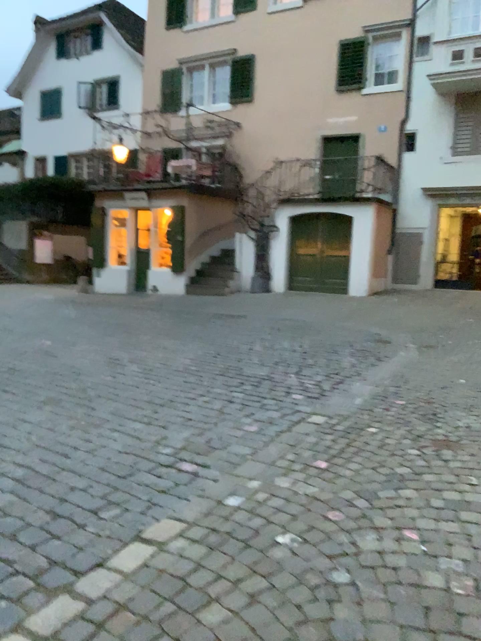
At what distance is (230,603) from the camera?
187 cm

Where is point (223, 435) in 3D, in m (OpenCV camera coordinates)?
(-0.11, 0.81, 3.53)

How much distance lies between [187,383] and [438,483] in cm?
254

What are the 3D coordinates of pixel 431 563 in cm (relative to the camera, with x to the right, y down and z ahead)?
(74, 97, 206)

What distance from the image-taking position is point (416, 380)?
4941 millimetres

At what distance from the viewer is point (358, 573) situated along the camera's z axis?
201 centimetres

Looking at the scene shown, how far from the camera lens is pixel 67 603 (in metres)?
1.89

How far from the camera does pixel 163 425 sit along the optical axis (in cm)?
372

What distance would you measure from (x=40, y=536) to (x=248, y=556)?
91 cm

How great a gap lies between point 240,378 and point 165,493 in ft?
7.72

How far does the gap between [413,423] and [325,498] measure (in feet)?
4.57

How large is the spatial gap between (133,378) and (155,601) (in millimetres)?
3104

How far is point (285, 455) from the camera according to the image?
3174 mm

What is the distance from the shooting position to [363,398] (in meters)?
4.39

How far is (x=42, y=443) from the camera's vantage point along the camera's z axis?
10.9ft

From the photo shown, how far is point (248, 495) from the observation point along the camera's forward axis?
8.71ft

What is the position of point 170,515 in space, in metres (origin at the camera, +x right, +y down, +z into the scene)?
(-0.32, 0.94, 2.46)
